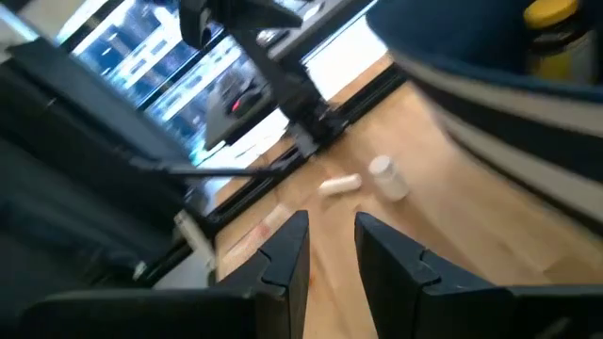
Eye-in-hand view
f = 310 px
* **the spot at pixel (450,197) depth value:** 44.4 cm
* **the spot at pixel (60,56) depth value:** 292.5 cm
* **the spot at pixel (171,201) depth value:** 69.1 cm
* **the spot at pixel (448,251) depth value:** 39.6 cm
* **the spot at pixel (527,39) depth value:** 39.9 cm
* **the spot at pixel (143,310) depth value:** 3.5 cm
